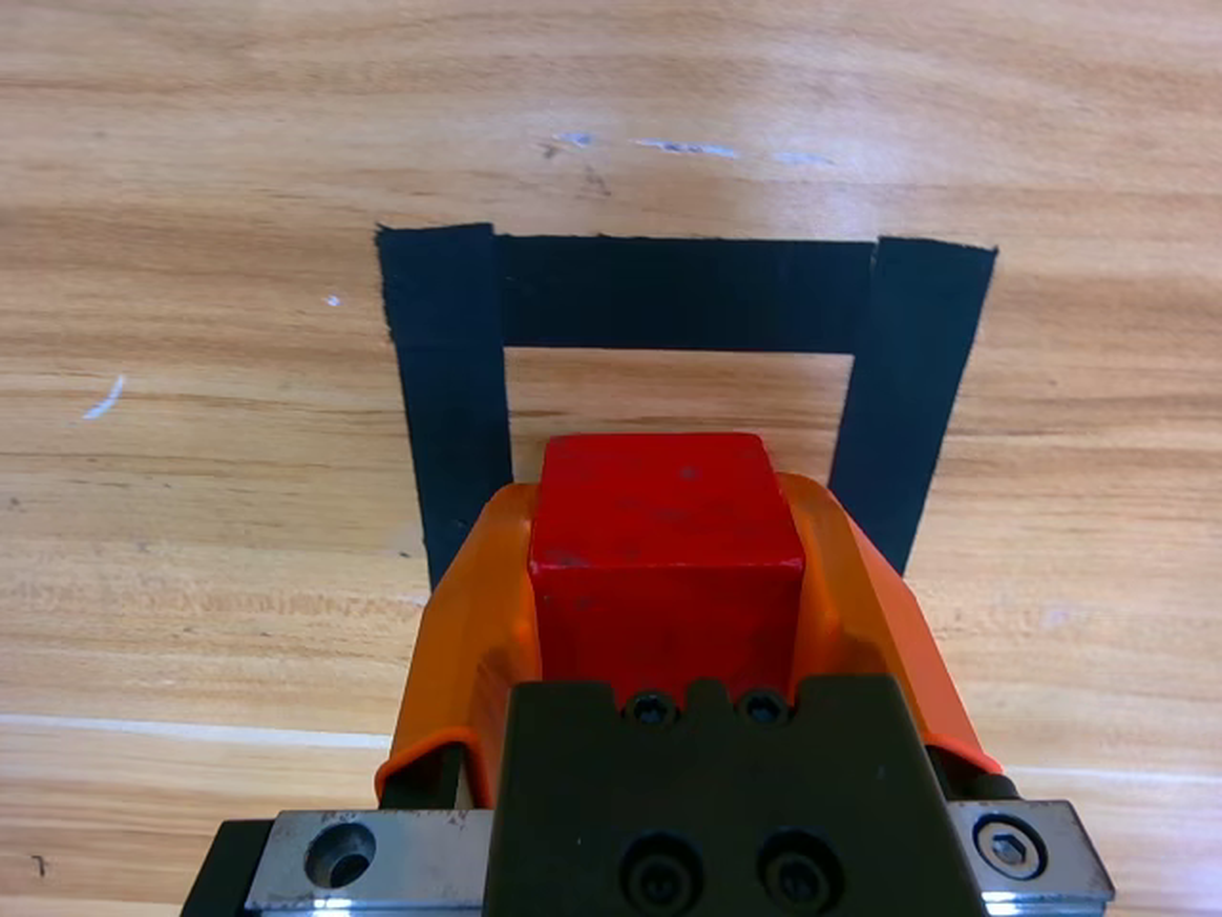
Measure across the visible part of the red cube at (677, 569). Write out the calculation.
Real size ~ 3.9 cm
Opposite edges: (529, 569), (802, 569)
Size in pixels = 802 - 529 = 273 px
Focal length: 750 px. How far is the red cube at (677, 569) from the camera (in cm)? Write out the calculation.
Depth = focal length * real size / size in pixels = 750 * 3.9 / 273 = 10.7 cm
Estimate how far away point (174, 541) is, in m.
0.163
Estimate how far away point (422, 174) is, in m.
0.120
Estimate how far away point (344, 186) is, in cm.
12.1
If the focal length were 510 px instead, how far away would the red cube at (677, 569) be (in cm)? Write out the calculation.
Depth = focal length * real size / size in pixels = 510 * 3.9 / 273 = 7.3 cm
